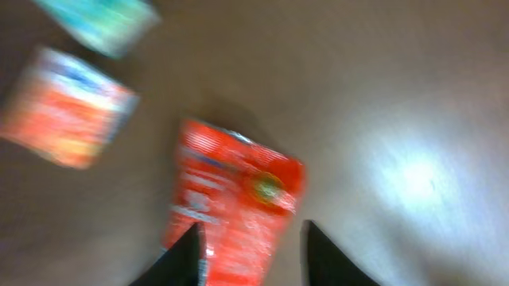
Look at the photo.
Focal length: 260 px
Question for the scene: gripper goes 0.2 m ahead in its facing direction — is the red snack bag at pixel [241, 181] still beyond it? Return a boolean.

False

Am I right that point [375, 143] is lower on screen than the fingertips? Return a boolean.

False

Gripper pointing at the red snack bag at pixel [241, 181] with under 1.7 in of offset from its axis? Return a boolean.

False

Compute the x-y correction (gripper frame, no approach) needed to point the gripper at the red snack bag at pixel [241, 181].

Left: 0.011 m; down: 0.053 m

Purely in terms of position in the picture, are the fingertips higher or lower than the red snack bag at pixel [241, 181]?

Lower

